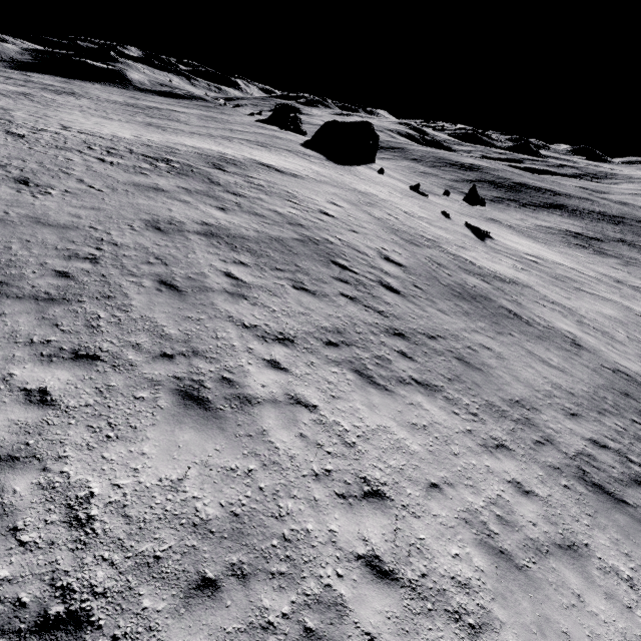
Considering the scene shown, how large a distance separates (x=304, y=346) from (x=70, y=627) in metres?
6.01

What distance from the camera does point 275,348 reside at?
784 cm

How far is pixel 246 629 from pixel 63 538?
239 centimetres

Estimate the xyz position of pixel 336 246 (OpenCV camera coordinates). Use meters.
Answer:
(0.71, -3.36, 14.64)

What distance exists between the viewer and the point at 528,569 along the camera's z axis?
212 inches

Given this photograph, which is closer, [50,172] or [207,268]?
[207,268]

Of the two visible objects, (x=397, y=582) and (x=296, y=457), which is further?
(x=296, y=457)

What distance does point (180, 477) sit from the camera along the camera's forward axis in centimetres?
471

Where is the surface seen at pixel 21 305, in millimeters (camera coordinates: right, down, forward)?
(-6322, -307, 6777)

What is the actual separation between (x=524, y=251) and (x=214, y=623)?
37.1 metres

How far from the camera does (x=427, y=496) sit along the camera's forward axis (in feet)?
19.1

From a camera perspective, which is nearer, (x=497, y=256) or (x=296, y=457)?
(x=296, y=457)

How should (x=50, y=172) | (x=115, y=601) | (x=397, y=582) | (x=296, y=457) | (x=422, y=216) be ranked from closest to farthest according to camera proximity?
(x=115, y=601)
(x=397, y=582)
(x=296, y=457)
(x=50, y=172)
(x=422, y=216)

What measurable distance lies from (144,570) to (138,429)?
203 cm

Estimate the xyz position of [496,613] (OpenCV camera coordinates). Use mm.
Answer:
(2543, 4238, 4637)

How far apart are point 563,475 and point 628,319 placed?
1974 cm

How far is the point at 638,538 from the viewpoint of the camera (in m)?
6.82

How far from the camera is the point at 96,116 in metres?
39.5

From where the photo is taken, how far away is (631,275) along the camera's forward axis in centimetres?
4338

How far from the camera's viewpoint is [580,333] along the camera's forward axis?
15.9m

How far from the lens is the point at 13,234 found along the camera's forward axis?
8945mm

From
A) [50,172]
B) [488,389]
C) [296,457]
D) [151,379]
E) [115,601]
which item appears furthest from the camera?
[50,172]

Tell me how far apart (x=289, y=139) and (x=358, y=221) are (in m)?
46.3
